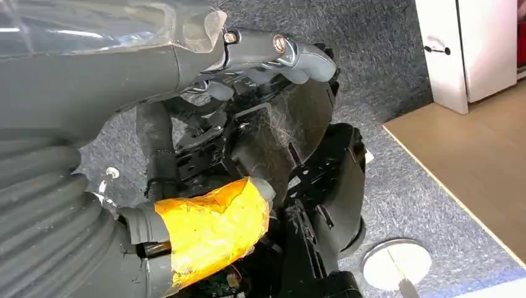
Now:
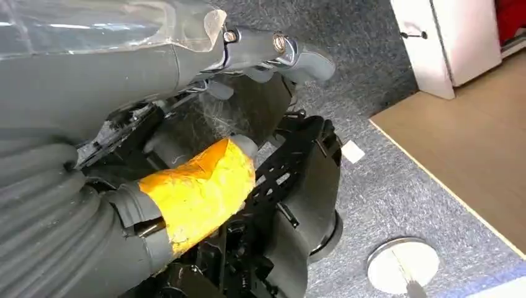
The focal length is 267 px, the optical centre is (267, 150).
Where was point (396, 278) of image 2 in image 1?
[389, 276]
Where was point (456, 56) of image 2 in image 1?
[475, 75]
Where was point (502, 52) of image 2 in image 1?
[518, 74]
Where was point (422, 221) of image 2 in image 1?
[419, 224]
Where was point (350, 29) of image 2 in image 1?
[375, 37]
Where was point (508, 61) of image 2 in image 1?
[522, 82]
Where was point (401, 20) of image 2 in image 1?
[425, 34]
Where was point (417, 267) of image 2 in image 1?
[410, 267]
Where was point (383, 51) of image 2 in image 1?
[403, 62]
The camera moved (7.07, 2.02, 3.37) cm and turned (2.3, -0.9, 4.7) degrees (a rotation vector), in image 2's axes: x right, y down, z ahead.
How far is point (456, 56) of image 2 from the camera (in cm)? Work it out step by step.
Same point in image 1: (475, 75)
Lens distortion: small
With the camera's turn undone = (475, 75) rotated by (-2.3, 0.9, -4.7) degrees = (473, 69)
Shift in x = 473 - 456 = 17 px
Pixels from centre = 473 - 267 = 206 px
Depth = (focal length * move right - pixels from centre * move ahead) / shift = (267 * 7.07 - 206 * 3.37) / 17 = (1887.69 - 694.22) / 17 = 1193.47 / 17 = 70.2 cm
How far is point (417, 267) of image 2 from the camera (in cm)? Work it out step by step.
Same point in image 1: (410, 267)
Lens distortion: small
With the camera's turn undone = (410, 267) rotated by (-2.3, 0.9, -4.7) degrees = (428, 268)
Shift in x = 428 - 417 = 11 px
Pixels from centre = 428 - 267 = 161 px
Depth = (focal length * move right - pixels from centre * move ahead) / shift = (267 * 7.07 - 161 * 3.37) / 11 = (1887.69 - 542.57) / 11 = 1345.12 / 11 = 122.3 cm
